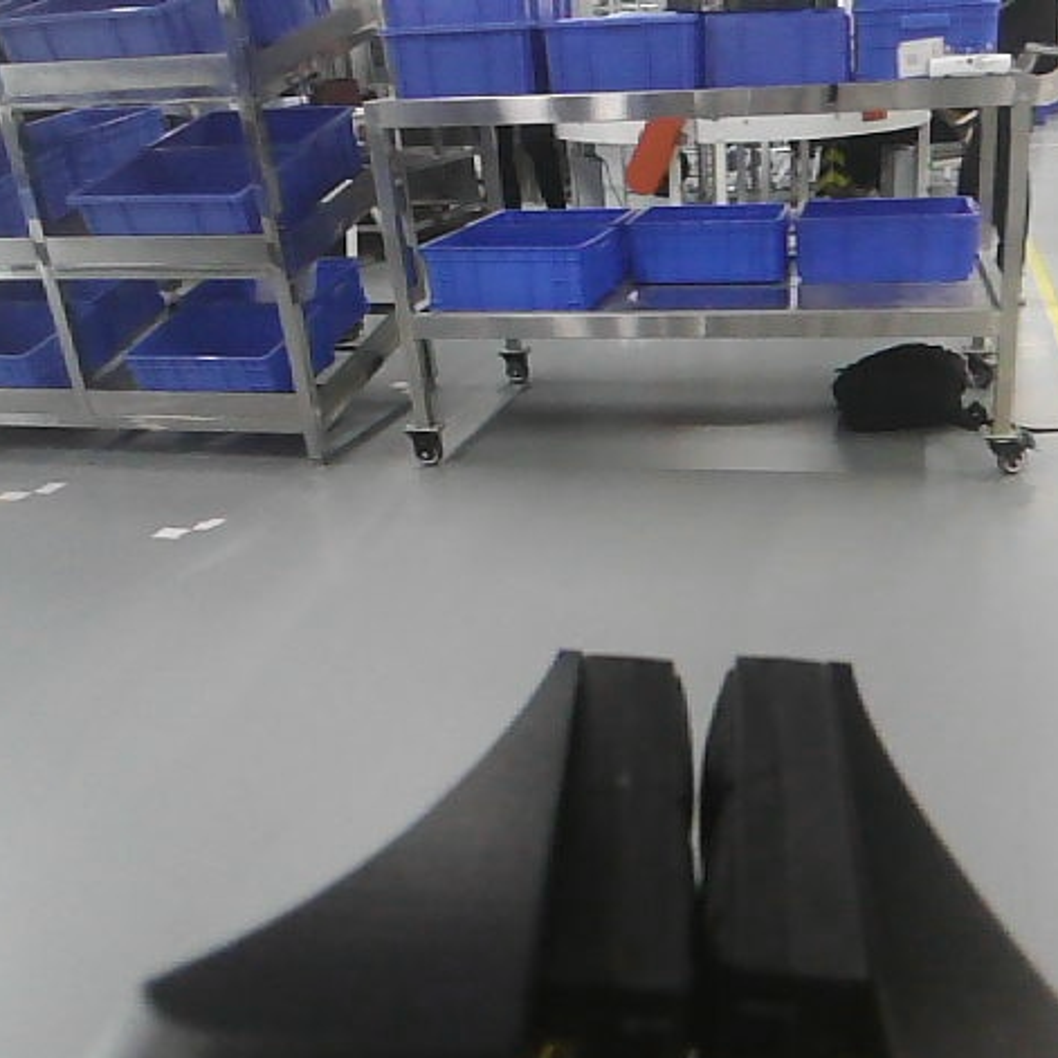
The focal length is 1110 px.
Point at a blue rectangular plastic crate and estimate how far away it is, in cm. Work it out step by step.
Position in the image: (681, 245)
Edges: (630, 245), (787, 242)
Size in the image = sqrt((787 - 630)^2 + (245 - 242)^2) = 157 px
Physical size ≈ 40.0 cm
Depth = focal length * physical size / size in the image = 1110 * 40.0 / 157 = 282.8 cm
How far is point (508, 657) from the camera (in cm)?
186.4
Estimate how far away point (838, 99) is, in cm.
231.3
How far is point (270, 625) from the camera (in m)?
2.012
